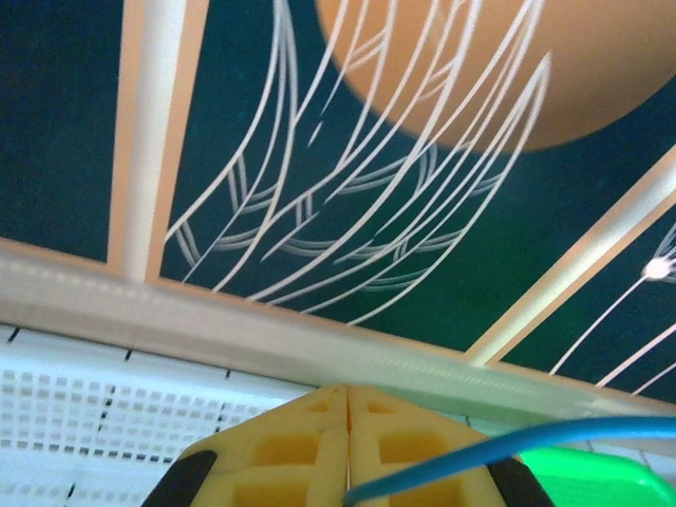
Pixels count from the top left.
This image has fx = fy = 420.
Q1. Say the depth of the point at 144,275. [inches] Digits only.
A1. 13.8

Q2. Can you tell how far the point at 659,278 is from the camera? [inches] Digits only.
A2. 14.4

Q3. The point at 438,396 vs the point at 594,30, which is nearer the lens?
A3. point at 594,30

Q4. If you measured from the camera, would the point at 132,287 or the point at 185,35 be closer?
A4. point at 185,35

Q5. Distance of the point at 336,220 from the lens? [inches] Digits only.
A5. 12.5

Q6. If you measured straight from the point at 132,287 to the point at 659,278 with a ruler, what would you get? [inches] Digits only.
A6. 18.2

